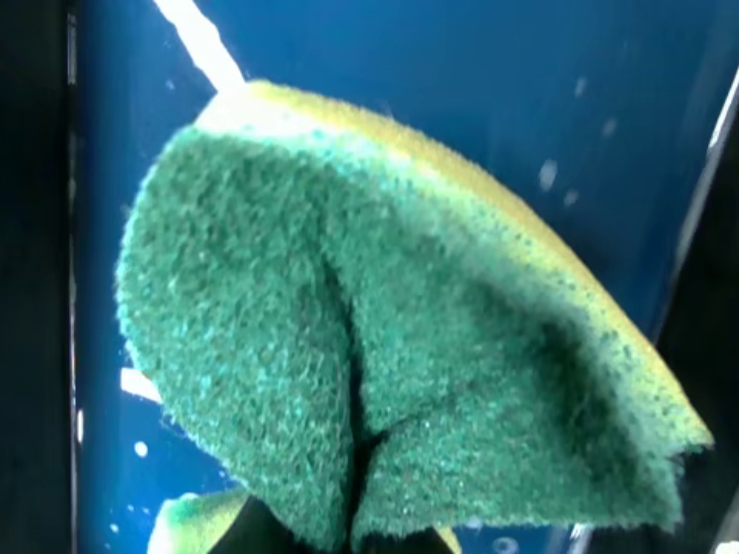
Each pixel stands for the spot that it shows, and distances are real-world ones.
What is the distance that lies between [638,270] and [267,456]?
0.107 m

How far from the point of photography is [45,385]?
0.492 feet

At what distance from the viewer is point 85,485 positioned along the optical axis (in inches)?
6.79

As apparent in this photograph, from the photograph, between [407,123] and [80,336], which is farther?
[80,336]

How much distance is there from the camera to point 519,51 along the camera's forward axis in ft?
0.407

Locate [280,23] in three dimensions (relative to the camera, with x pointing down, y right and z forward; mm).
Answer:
(-66, -23, 129)

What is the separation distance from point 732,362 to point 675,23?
3.05 inches

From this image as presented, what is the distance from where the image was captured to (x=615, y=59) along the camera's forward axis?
0.122 meters

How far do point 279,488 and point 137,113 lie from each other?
0.383 feet

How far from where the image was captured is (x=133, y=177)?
0.472 ft

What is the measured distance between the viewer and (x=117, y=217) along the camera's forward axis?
14.7cm

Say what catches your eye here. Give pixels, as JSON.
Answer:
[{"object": "green-and-yellow sponge", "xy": [367, 308]}]

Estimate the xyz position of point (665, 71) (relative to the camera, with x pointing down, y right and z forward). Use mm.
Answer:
(-48, 69, 121)

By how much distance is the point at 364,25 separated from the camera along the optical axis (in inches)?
4.99

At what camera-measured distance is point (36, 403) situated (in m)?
0.148

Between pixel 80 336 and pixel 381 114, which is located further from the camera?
pixel 80 336

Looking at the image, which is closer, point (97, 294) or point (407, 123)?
point (407, 123)

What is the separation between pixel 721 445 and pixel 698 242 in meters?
0.048
